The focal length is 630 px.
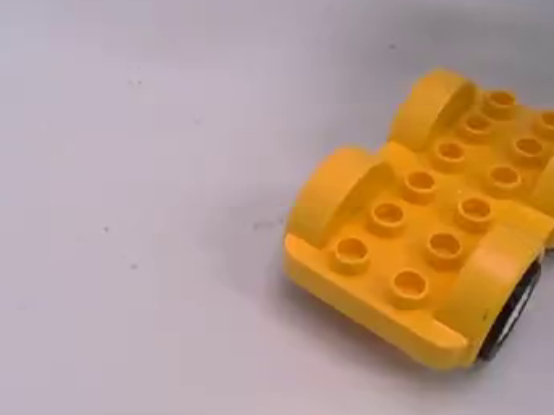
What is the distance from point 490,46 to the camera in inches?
10.44

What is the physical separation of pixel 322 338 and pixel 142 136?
0.10 meters

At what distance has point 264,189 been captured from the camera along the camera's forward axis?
203 millimetres

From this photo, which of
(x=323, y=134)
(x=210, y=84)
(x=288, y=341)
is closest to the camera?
(x=288, y=341)

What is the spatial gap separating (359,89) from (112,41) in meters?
0.10

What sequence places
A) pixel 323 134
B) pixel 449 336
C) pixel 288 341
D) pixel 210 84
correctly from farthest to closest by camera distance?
pixel 210 84, pixel 323 134, pixel 288 341, pixel 449 336

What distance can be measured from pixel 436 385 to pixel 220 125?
118 millimetres

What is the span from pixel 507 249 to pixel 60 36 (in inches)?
7.98

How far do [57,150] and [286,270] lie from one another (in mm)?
98

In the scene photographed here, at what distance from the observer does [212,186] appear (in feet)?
0.67

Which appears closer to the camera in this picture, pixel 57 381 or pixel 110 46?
pixel 57 381

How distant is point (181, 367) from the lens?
0.512 ft

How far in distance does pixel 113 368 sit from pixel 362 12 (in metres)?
0.20

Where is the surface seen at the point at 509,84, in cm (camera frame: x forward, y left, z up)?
(24.6, -8.9, 4.7)

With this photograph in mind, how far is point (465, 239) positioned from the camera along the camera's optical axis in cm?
15.9

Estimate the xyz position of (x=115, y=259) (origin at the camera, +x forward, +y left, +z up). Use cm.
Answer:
(18.0, 4.6, -1.5)

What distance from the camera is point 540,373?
15.6 cm

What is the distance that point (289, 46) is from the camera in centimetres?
26.2

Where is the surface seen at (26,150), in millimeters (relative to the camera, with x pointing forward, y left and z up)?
(213, 84, 19)

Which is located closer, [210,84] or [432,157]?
[432,157]

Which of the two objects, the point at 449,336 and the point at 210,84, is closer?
the point at 449,336

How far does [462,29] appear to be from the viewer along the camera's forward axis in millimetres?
274

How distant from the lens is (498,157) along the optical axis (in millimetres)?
182
